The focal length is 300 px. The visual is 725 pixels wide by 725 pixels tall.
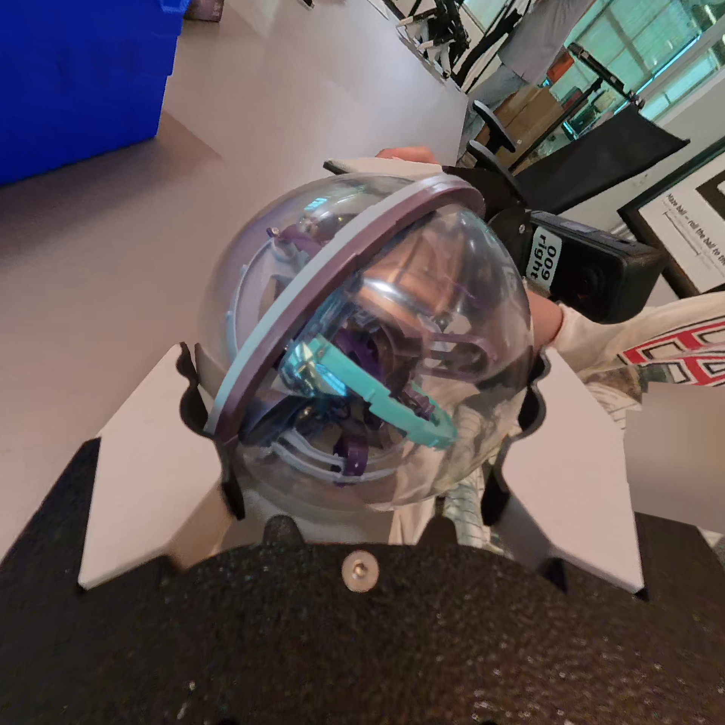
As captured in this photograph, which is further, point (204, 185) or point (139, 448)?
point (204, 185)

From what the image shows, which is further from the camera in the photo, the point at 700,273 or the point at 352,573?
the point at 700,273

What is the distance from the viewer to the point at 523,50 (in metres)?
2.227

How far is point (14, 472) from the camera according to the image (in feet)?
0.435

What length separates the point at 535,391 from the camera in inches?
3.74

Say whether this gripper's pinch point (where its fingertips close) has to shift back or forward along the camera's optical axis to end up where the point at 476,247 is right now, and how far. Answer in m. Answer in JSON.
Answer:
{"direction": "back", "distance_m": 0.043}

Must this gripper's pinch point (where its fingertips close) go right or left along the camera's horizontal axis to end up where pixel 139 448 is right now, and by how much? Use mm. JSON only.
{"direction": "left", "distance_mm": 55}

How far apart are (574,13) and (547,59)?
0.772 feet

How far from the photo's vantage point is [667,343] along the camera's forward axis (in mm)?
294

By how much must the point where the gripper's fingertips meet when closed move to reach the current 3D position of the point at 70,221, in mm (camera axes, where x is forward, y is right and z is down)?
(39, -184, -75)

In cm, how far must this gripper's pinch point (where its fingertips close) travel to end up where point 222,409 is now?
7.8

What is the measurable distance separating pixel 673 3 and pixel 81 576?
775.0cm

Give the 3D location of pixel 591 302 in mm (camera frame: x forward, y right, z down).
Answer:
(186, 140, -37)

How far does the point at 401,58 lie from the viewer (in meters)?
0.958

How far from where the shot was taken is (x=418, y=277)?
0.100 m

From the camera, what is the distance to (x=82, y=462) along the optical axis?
7.2 centimetres

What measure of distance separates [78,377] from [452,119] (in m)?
1.228

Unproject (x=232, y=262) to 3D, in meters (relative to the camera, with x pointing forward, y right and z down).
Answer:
(0.111, -0.047, -0.037)

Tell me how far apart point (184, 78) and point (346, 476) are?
0.435 meters

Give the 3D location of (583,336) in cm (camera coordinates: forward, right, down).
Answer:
(36.7, 26.7, -3.1)

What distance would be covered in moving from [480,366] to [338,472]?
6.3cm

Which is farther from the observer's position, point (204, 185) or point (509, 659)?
point (204, 185)

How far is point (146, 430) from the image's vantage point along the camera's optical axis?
0.265 ft

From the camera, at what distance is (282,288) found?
9.8 cm

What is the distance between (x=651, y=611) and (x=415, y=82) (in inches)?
49.36

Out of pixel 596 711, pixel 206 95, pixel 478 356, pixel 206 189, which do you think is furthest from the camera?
pixel 206 95

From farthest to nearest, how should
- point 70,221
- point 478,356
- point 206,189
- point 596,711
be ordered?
point 206,189, point 70,221, point 478,356, point 596,711
